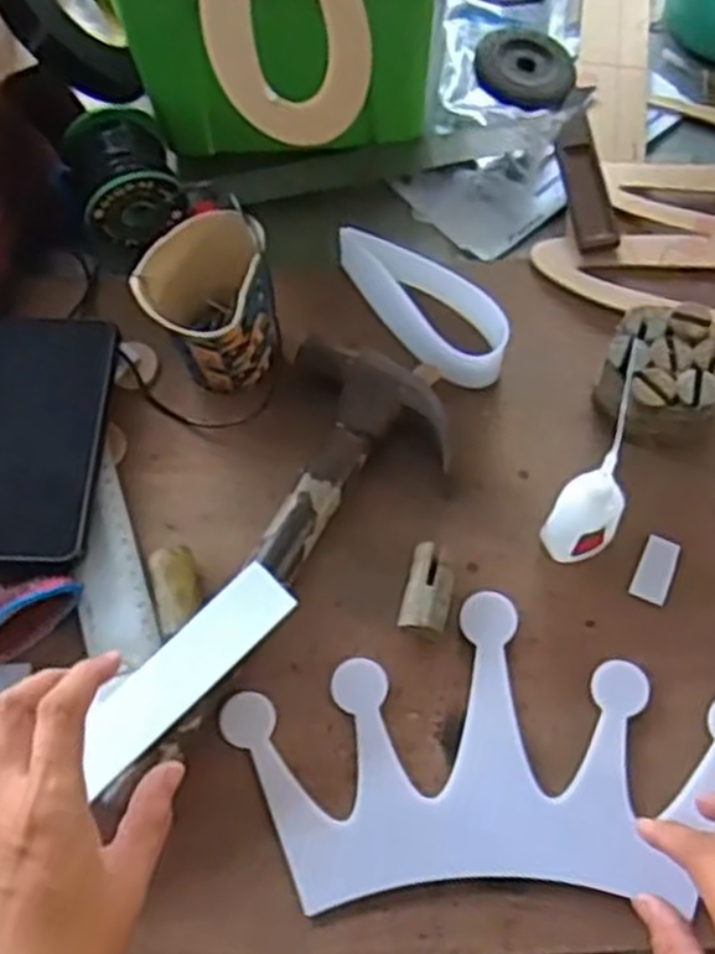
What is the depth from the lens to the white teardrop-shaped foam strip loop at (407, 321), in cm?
63.1
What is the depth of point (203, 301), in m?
0.551
